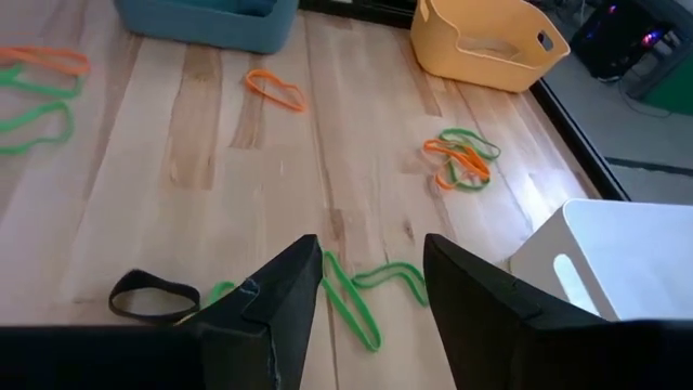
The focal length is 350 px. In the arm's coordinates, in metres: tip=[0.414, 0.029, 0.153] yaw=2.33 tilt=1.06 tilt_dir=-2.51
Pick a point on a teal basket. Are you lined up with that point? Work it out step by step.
Teal basket: pixel (244, 25)
Where the gripper would land if lowered vertically: (306, 373)
Error right in the image ≈ -0.099 m
Error up in the image ≈ 0.327 m
Image right, in the arm's axes = (cos(yaw), sin(yaw)) = (cos(2.33), sin(2.33)) = (-0.688, 0.725)
Image up, in the arm's axes = (-sin(yaw), cos(yaw)) = (-0.725, -0.688)
Move = error right * image right + error up * image up = -0.099 * (-0.688, 0.725) + 0.327 * (-0.725, -0.688) = (-0.169, -0.297) m
New position = tip + move = (0.414, 0.029) + (-0.169, -0.297) = (0.245, -0.268) m
Distance to move = sqrt((-0.169)^2 + (-0.297)^2) = 0.342 m
Lined up (within 0.02 m)? 0.342 >= 0.02, so no
